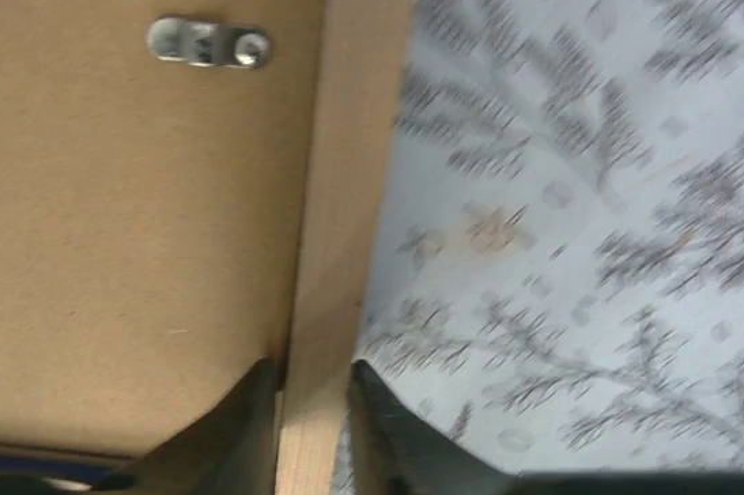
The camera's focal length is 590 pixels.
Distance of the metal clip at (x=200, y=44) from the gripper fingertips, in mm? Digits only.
79
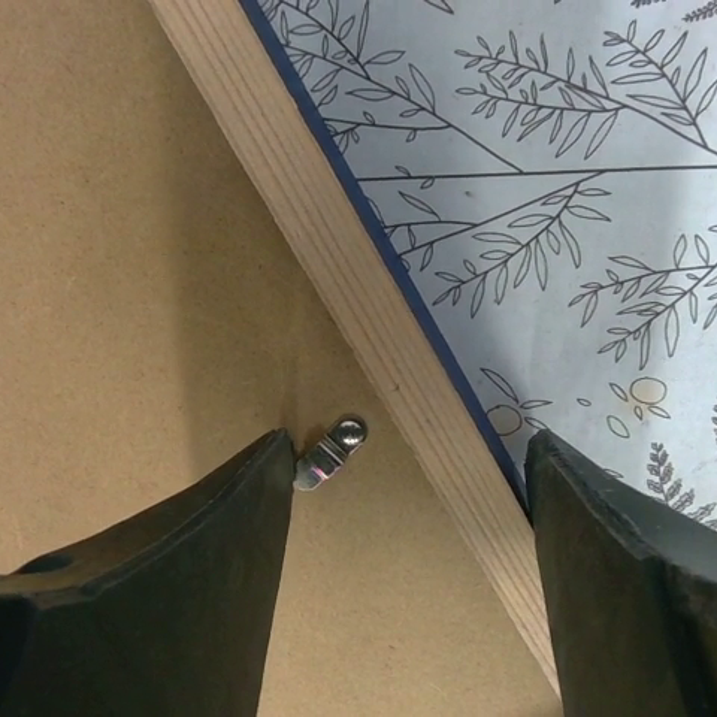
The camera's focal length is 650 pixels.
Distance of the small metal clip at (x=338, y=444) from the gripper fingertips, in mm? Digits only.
18
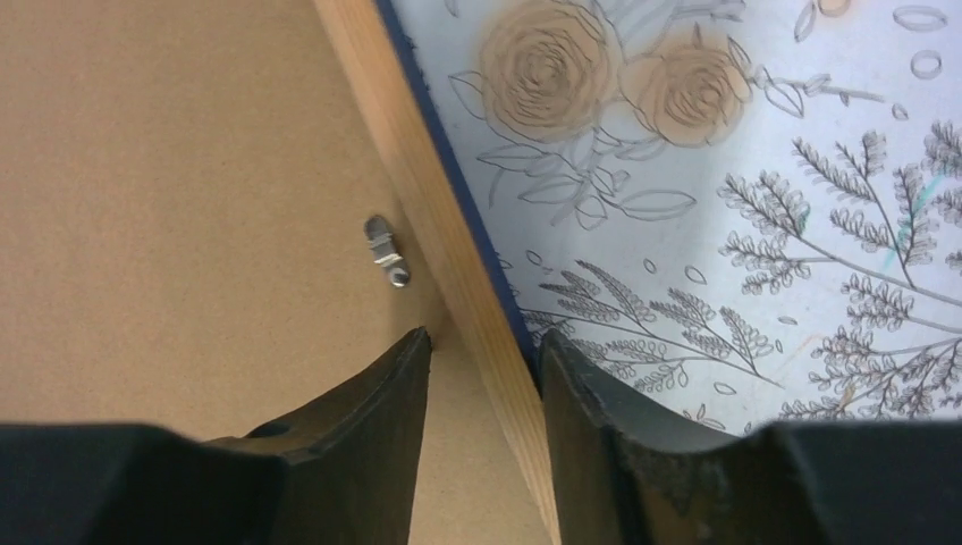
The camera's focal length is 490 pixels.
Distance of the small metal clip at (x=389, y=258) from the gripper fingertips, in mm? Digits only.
39
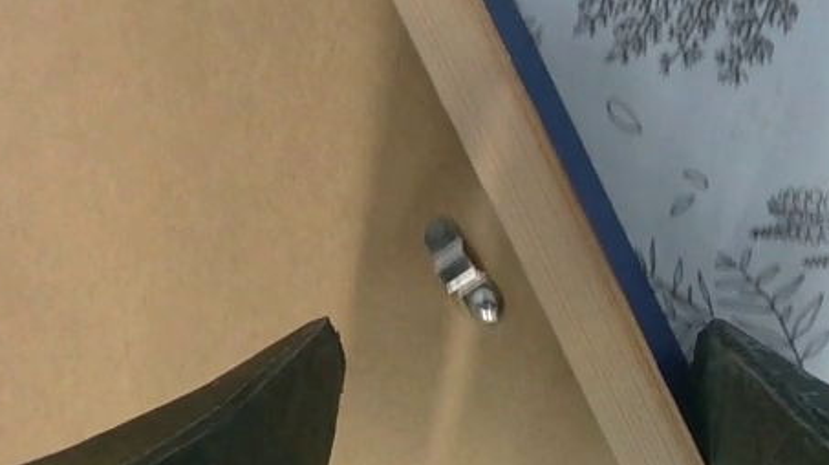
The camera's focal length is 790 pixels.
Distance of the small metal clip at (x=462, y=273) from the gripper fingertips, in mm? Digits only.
18
